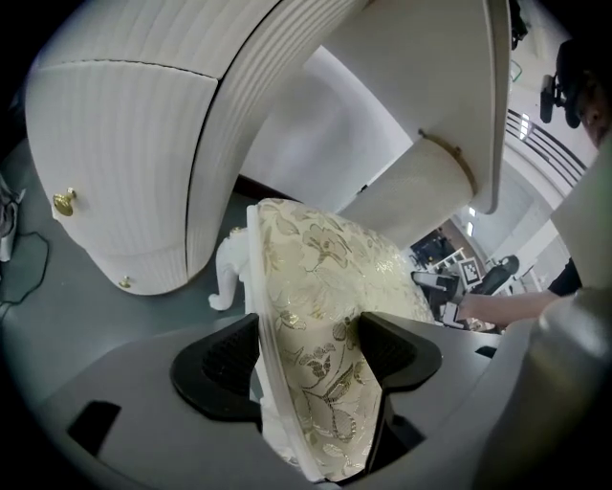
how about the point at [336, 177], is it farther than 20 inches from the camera Yep.
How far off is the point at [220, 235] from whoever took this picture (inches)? 20.2 inches.
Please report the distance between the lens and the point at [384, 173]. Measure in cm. 44.6 centimetres.
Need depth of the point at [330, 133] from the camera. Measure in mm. 560 millimetres.
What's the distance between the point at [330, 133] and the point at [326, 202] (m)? 0.407 metres.
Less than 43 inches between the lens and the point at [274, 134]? Yep.
